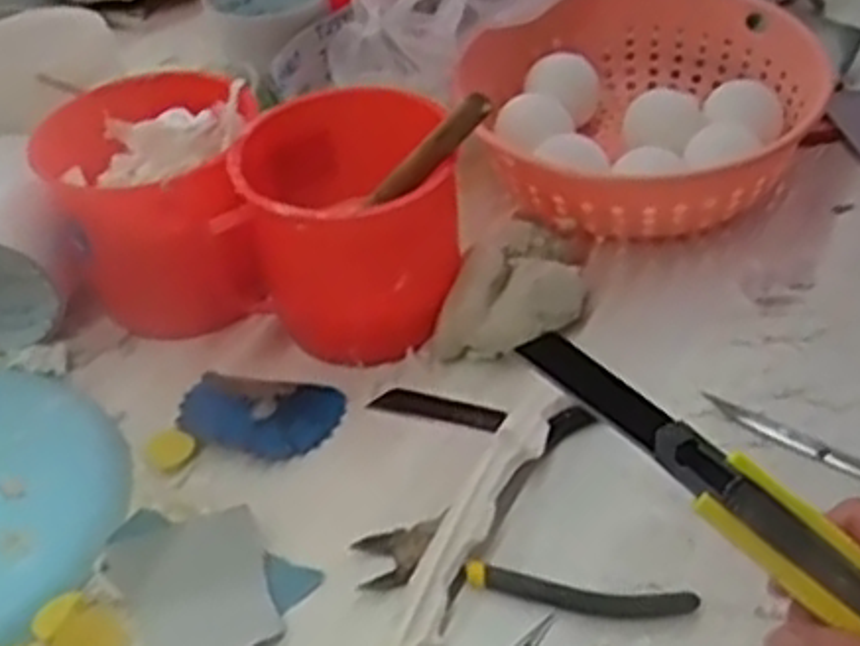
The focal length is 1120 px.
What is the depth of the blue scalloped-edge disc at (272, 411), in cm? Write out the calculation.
Edge pixels: (179, 404), (340, 423)
Real size: about 8.4 cm
Size in the image = sqrt((340 - 179)^2 + (423 - 404)^2) = 162 px
Depth = focal length * real size / size in the image = 1120 * 8.4 / 162 = 58.1 cm
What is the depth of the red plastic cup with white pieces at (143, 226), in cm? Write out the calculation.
Edge pixels: (125, 76), (168, 338)
Real size: about 14.9 cm
Size in the image = sqrt((168 - 125)^2 + (338 - 76)^2) = 266 px
Depth = focal length * real size / size in the image = 1120 * 14.9 / 266 = 62.7 cm
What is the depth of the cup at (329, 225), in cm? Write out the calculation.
Edge pixels: (337, 87), (337, 364)
Real size: about 14.9 cm
Size in the image = 364 - 87 = 277 px
Depth = focal length * real size / size in the image = 1120 * 14.9 / 277 = 60.2 cm
